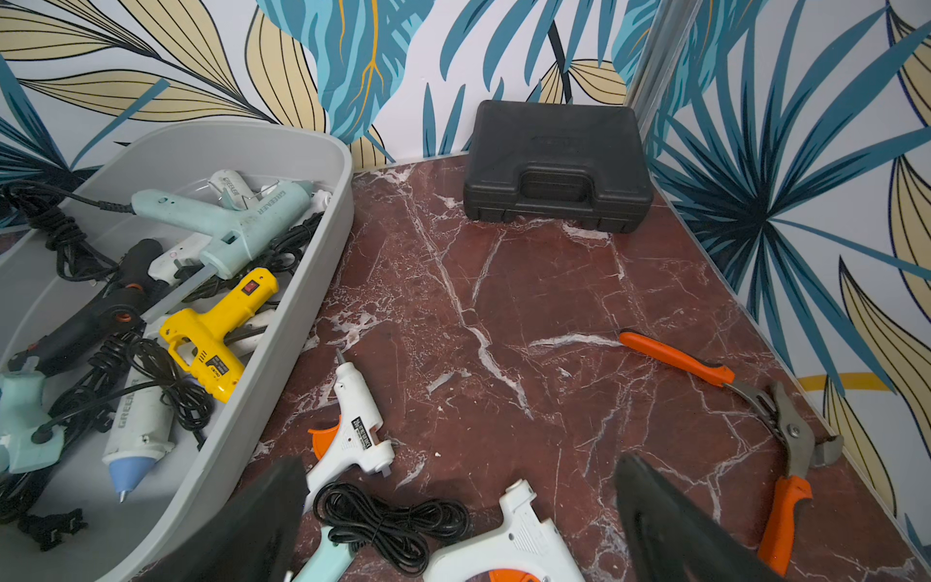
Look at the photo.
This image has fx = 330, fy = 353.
In the end effector's own frame, reaching the white plastic glue gun seen at (508, 543) takes a move of 40 mm to the right, 200 mm down and 86 mm forward.
